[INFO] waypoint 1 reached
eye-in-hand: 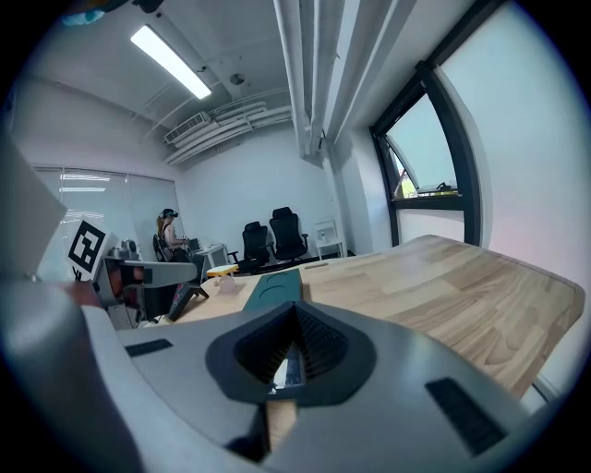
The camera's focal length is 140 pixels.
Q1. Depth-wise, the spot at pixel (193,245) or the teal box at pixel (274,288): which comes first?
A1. the teal box at pixel (274,288)

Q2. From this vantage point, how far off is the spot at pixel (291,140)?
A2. roughly 2.37 m

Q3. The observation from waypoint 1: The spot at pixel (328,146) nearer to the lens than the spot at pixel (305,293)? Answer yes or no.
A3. no

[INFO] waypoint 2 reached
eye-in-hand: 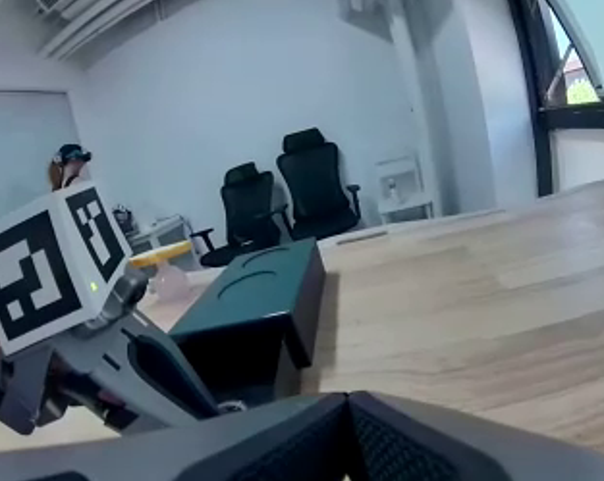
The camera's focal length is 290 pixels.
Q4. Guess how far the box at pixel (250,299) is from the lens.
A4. roughly 0.33 m

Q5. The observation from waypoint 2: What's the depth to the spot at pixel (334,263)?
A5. roughly 0.55 m

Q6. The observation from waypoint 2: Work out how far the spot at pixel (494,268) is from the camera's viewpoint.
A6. roughly 0.34 m

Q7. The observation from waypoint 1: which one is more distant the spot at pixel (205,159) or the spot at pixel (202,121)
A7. the spot at pixel (205,159)

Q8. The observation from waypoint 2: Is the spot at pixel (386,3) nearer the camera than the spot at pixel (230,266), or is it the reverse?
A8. the spot at pixel (230,266)

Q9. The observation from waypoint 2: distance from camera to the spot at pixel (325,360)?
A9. roughly 0.29 m

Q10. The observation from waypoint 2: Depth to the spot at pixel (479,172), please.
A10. roughly 1.46 m

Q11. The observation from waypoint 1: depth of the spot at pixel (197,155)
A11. roughly 2.50 m

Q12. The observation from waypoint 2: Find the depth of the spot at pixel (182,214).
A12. roughly 2.87 m

